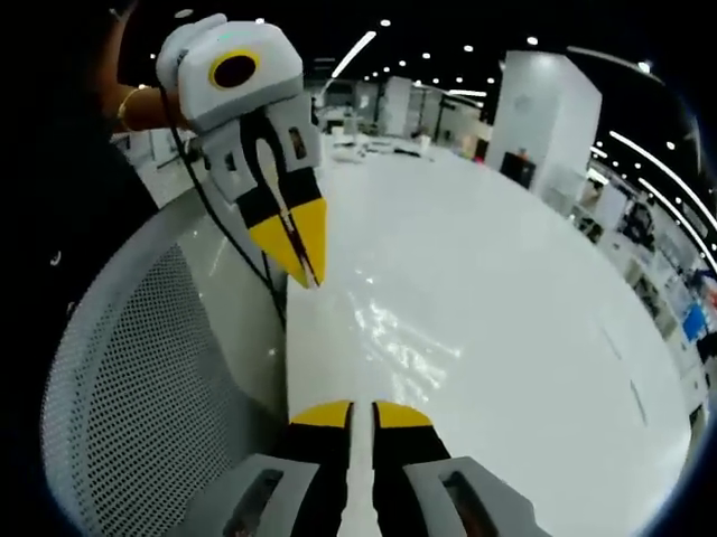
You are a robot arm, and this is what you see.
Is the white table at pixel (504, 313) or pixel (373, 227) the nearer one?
The white table at pixel (504, 313), by the look of it.
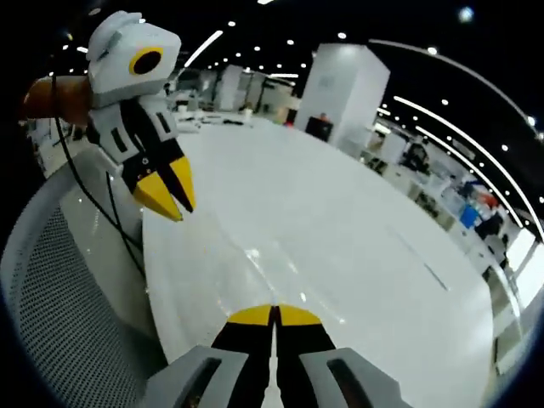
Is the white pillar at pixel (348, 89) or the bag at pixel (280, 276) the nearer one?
The bag, by the look of it.
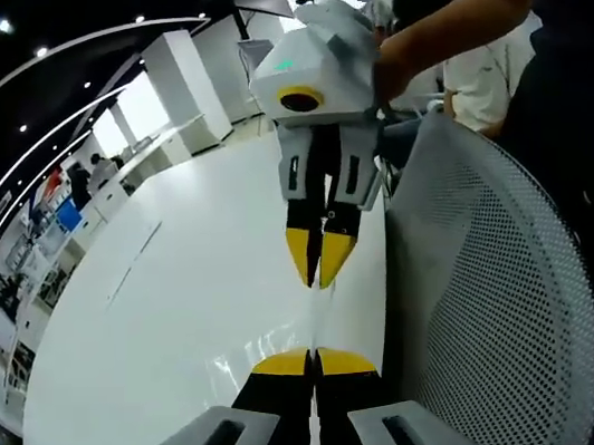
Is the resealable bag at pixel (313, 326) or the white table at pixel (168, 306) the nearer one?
The resealable bag, by the look of it.
